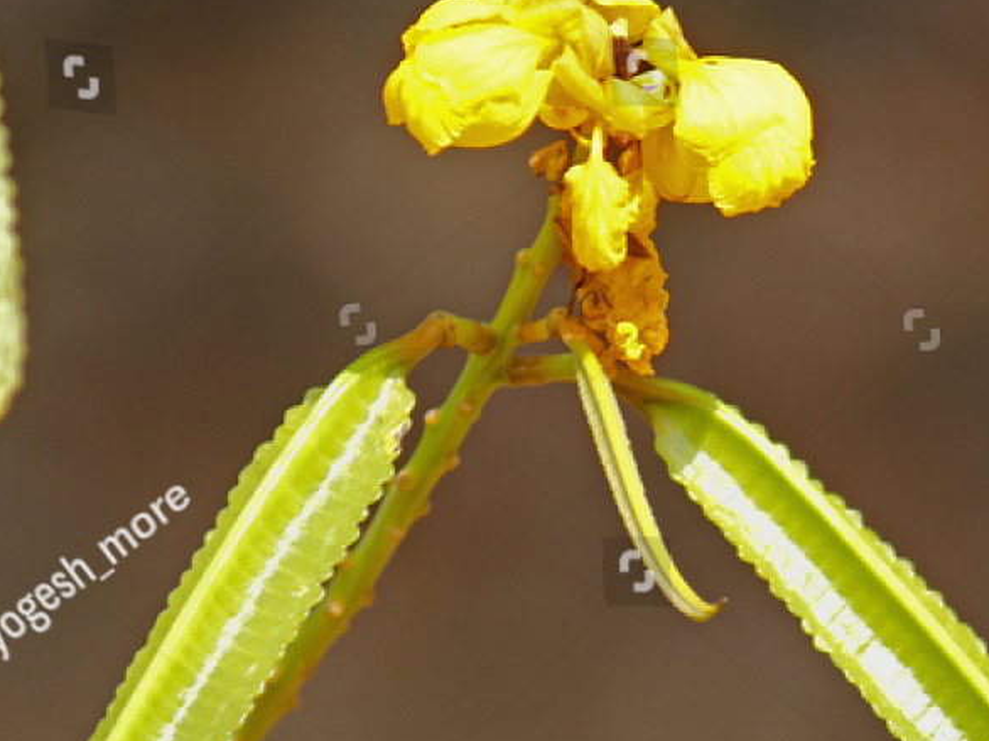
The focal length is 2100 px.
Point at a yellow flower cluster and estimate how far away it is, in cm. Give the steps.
Position in the image: (613, 112)
Edge pixels: (421, 16), (775, 203)
Size in pixels = √((775 - 421)² + (203 - 16)²) = 400 px
Actual size ≈ 4.7 cm
Distance = focal length × actual size / size in pixels = 2100 × 4.7 / 400 = 24.7 cm
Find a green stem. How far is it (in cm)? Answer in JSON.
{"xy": [395, 505], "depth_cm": 26.8}
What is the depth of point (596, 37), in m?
0.248
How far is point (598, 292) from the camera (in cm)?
25.6
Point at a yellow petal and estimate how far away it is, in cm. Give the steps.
Position in the image: (470, 85)
Edge pixels: (385, 110), (556, 54)
Size in pixels = √((556 - 385)² + (110 - 54)²) = 180 px
Actual size ≈ 2.1 cm
Distance = focal length × actual size / size in pixels = 2100 × 2.1 / 180 = 24.5 cm
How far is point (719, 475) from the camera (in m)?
0.250
